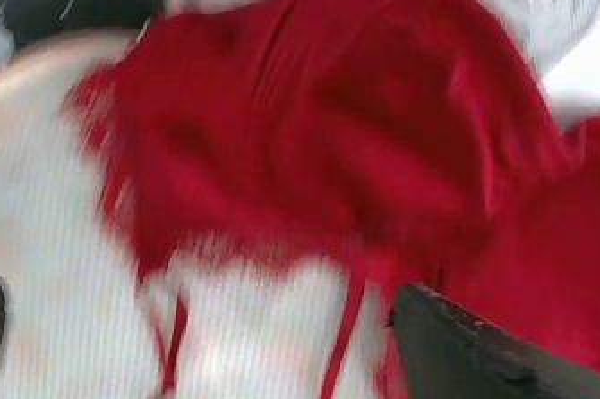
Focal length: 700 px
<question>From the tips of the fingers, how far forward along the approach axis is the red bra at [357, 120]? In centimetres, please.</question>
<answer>9.7</answer>
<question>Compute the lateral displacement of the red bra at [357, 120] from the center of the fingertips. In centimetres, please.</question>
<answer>right: 5.2</answer>
